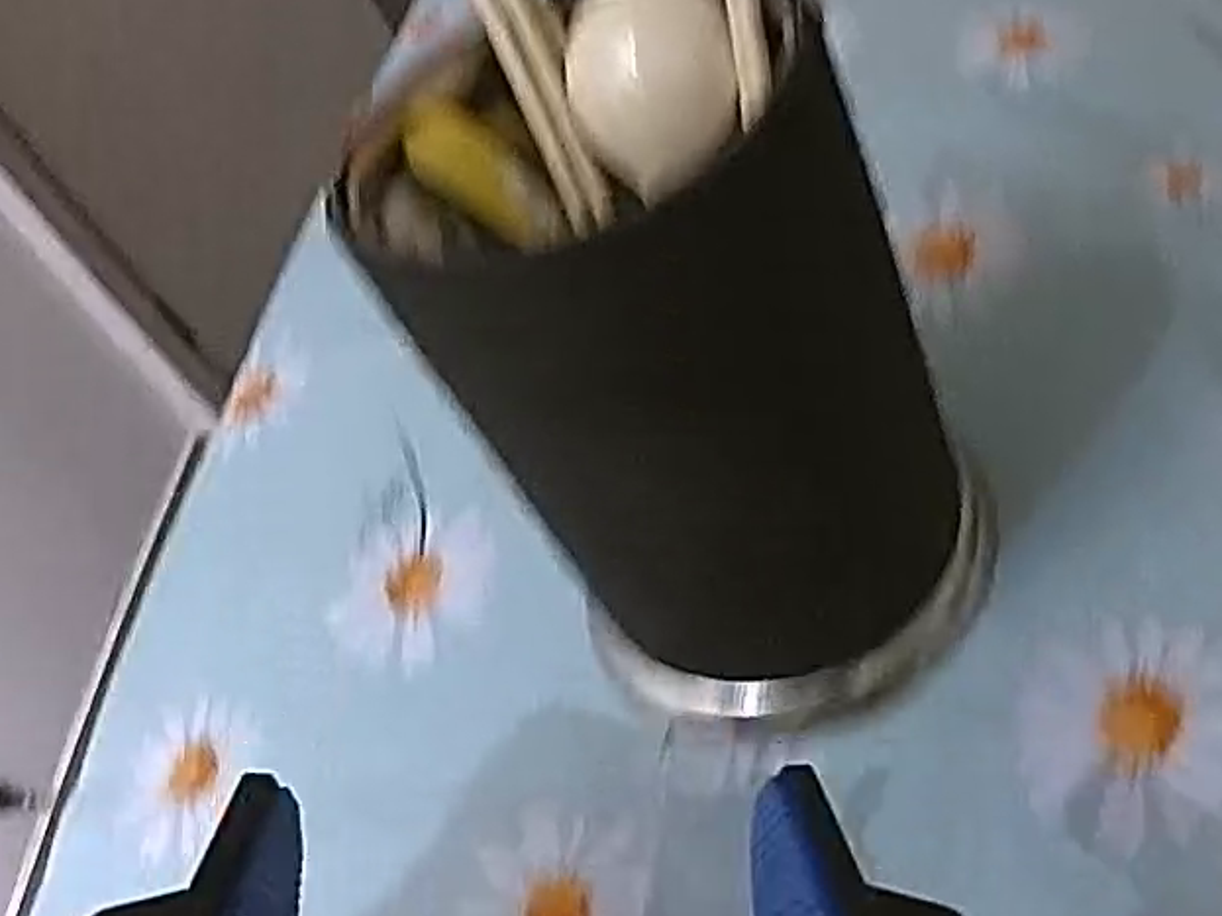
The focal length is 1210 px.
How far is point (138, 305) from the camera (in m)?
1.807
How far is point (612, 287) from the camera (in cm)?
20.4
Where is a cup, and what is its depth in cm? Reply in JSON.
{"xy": [699, 387], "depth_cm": 22.2}
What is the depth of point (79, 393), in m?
1.801
